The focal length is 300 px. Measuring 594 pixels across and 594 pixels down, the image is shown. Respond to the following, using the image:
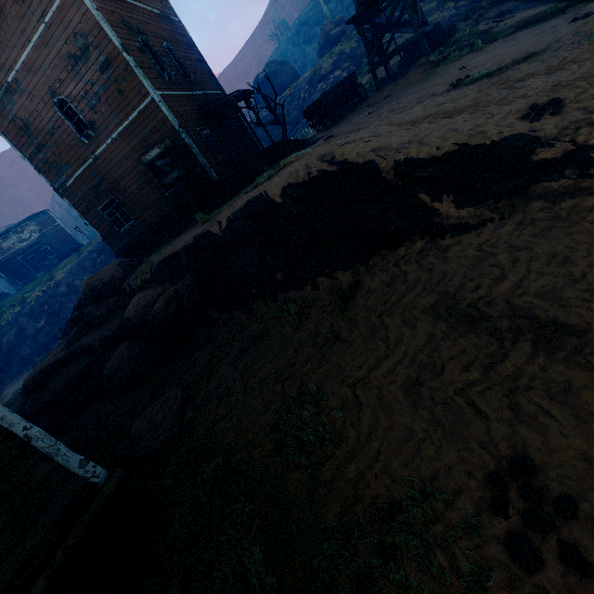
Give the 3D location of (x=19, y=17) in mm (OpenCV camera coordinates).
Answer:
(-10749, -10820, 11484)

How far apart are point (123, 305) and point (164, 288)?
2976 millimetres

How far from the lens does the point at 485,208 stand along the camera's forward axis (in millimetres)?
5324

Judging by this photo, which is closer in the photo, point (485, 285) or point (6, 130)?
point (485, 285)

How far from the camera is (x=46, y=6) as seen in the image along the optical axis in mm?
11133

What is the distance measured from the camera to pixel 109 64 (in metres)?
11.9

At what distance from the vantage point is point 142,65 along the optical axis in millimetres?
12180

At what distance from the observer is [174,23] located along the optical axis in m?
16.3

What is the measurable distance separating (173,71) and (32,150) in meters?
7.90

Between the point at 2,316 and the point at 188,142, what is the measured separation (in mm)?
35807

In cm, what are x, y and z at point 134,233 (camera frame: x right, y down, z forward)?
(-889, -347, 1620)

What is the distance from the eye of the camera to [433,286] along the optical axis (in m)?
4.84

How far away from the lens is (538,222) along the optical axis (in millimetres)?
4590

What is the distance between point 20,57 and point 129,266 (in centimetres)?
947

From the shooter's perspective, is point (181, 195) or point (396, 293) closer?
point (396, 293)

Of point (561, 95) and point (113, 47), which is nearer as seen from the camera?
point (561, 95)

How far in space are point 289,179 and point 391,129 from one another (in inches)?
125

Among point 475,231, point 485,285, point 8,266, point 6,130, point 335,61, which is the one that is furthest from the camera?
point 8,266

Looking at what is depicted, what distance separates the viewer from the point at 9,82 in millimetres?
12867

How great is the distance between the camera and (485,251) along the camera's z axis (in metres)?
4.80

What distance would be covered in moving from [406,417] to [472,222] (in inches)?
152

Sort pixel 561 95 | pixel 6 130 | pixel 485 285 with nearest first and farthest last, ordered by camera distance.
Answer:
pixel 485 285 → pixel 561 95 → pixel 6 130

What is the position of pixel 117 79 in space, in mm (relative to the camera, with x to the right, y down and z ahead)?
(-7341, -8897, 12141)
